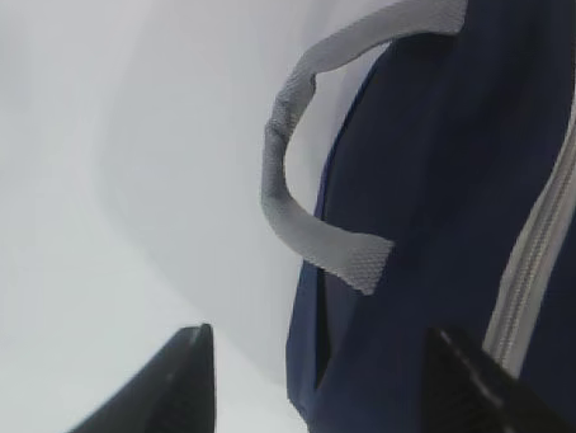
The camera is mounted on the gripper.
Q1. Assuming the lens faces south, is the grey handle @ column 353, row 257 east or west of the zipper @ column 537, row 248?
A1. east

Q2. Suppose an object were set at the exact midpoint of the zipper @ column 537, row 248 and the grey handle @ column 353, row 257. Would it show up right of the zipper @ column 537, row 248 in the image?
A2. no

